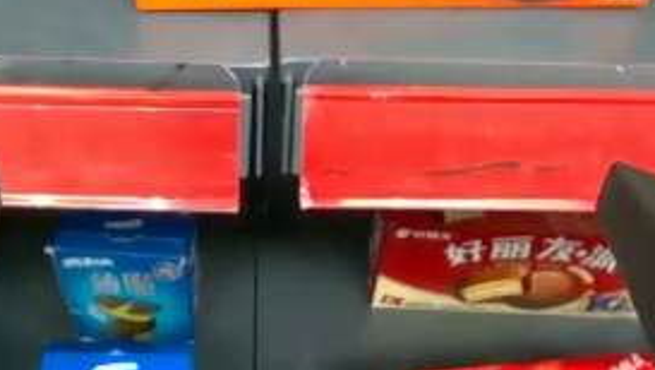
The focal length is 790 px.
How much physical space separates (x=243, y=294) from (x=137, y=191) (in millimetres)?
386

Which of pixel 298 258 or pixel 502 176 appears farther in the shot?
pixel 298 258

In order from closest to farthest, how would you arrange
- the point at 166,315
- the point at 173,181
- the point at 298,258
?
the point at 173,181, the point at 166,315, the point at 298,258

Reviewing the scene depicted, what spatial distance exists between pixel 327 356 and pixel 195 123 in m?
0.39

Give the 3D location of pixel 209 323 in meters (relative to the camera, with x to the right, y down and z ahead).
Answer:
(-0.094, 0.109, 0.612)

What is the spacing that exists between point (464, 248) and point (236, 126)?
370 millimetres

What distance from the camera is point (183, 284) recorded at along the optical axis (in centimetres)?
52.7

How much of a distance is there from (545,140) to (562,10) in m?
0.05

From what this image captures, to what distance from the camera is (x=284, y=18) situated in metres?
0.26

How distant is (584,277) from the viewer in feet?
2.01

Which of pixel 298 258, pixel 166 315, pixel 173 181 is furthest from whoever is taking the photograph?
pixel 298 258

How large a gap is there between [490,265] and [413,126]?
372mm

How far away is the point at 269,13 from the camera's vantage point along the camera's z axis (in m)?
0.27

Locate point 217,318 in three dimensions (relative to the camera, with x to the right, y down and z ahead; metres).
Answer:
(-0.088, 0.106, 0.614)

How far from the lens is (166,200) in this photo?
0.26m

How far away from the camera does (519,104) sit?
24.9 centimetres

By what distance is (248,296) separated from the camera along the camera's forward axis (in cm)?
62.9

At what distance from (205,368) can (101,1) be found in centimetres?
37.8

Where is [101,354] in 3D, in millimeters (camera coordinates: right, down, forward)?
(-137, 103, 462)

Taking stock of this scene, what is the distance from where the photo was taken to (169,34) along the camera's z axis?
25.6cm

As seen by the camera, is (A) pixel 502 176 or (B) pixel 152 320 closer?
(A) pixel 502 176

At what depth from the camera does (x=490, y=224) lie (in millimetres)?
569

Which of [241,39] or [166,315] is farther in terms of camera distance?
[166,315]
